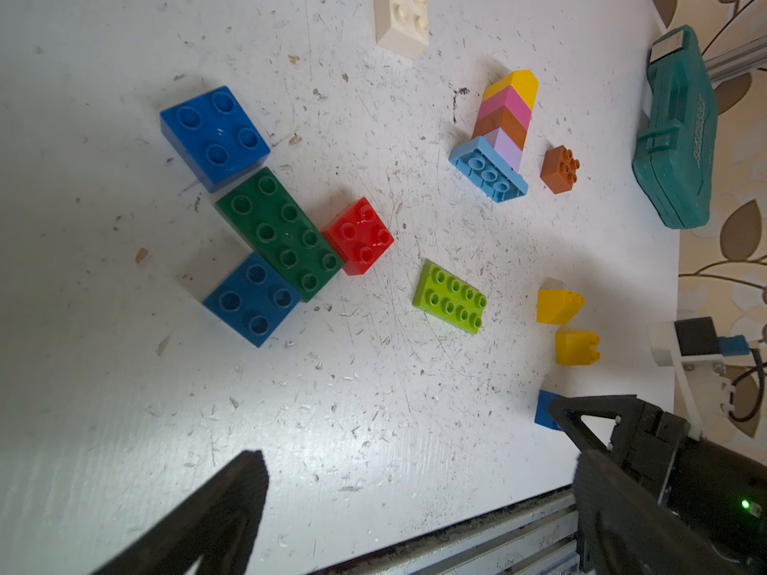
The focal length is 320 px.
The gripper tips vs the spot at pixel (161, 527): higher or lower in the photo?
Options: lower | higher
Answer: higher
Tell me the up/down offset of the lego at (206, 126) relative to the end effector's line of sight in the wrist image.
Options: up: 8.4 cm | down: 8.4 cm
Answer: up: 8.4 cm
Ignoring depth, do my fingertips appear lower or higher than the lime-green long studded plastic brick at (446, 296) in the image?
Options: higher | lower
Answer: lower
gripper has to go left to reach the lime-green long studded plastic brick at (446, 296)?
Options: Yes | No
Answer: No
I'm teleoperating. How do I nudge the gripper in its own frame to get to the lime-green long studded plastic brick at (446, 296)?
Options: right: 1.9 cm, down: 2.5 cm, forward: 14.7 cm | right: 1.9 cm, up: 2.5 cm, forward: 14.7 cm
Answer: right: 1.9 cm, down: 2.5 cm, forward: 14.7 cm
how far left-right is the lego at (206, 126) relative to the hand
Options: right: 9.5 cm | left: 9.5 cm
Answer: left: 9.5 cm
